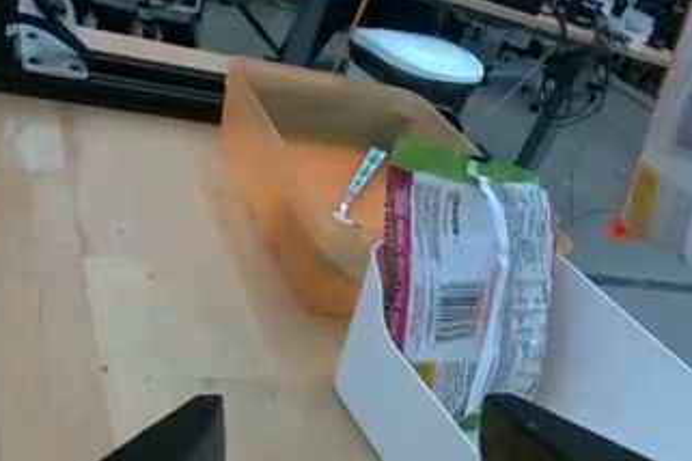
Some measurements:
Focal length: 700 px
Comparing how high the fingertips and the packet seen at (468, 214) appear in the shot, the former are lower.
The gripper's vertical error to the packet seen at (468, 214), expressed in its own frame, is 2.5 centimeters down.
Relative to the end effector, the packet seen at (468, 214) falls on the right.
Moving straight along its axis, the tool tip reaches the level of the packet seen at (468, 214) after 24.1 centimeters.
